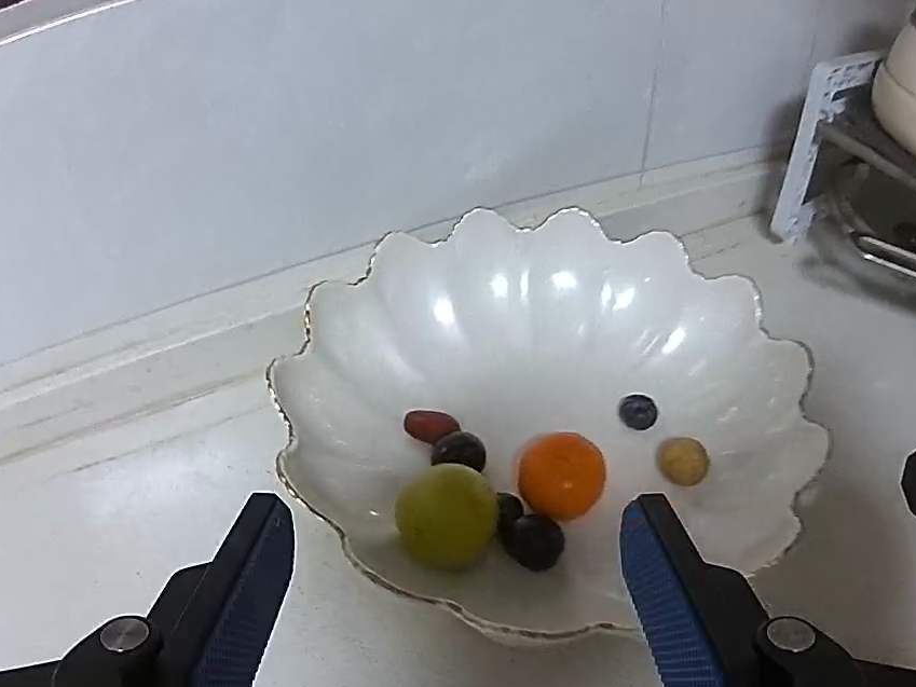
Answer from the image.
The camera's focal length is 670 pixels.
If the green round fruit @ <449, 510> got shoved away from the blueberry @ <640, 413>, would it move to the right from the camera's view?
no
From the camera's view, does putting your hand on the left side of the green round fruit @ <449, 510> and pushing move the green round fruit @ <449, 510> toward the blueberry?
yes
